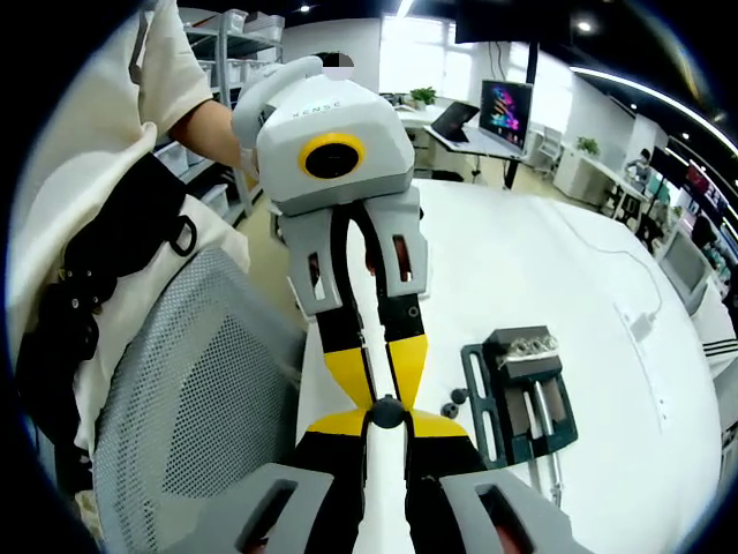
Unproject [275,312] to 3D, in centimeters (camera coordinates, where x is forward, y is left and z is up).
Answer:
(25.2, 11.8, -2.1)

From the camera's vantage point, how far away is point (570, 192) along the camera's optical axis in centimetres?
257.6

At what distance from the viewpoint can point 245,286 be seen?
0.218 metres

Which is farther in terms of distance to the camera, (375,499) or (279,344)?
(279,344)

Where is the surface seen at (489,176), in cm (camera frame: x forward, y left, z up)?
(253.7, -131.3, 143.8)

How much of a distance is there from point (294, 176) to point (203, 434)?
0.705 feet

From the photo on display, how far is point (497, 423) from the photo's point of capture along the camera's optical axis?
0.210m

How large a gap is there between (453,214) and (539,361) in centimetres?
36.5

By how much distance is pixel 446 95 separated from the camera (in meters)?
2.988

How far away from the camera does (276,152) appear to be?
77 millimetres

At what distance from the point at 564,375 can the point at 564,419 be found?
8.0 centimetres

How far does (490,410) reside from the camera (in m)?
0.221

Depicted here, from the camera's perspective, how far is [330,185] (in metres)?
0.105

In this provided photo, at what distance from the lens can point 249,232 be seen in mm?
1694

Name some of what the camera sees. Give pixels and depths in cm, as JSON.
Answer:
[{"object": "stopper", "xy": [386, 409], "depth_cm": 11.7}]

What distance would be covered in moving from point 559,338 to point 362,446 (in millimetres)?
344

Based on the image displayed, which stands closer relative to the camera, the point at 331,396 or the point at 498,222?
the point at 331,396
